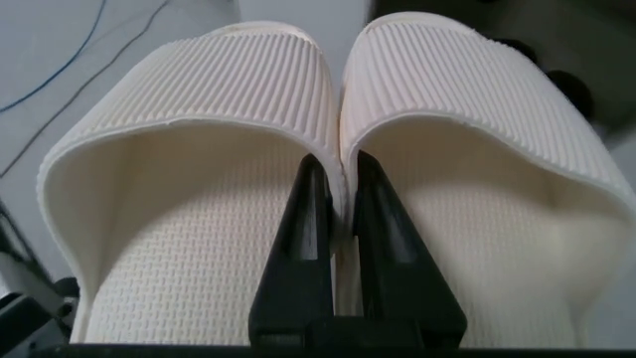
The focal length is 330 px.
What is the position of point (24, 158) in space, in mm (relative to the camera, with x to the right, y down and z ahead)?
(-824, -54, 916)

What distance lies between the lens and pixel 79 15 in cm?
117.8

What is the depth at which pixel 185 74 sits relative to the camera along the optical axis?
0.124 m

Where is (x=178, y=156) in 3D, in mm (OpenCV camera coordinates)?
(-61, -9, 144)

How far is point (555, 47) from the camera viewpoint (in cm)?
49.2

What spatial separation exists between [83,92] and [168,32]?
1.102 ft

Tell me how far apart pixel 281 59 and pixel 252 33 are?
3.5 centimetres

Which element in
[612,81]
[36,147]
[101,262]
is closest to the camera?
[101,262]

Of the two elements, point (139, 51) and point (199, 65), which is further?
point (139, 51)

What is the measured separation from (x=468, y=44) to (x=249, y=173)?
0.377 feet

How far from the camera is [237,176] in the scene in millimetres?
141

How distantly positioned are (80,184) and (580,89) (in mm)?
606

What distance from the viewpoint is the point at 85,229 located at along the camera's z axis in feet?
0.388

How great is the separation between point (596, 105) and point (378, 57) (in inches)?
20.85

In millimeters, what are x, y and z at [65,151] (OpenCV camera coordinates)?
(-76, -8, 98)

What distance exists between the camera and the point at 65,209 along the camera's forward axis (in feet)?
0.360

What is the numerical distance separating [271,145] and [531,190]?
0.108 metres

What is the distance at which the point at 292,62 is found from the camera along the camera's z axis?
5.38 inches

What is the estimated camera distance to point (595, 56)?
47.0cm

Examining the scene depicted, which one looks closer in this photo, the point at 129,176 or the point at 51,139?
the point at 129,176

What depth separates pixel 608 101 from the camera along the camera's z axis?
0.475 metres

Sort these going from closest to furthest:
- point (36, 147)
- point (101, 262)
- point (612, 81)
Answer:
1. point (101, 262)
2. point (612, 81)
3. point (36, 147)

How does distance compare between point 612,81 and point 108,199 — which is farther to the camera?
point 612,81
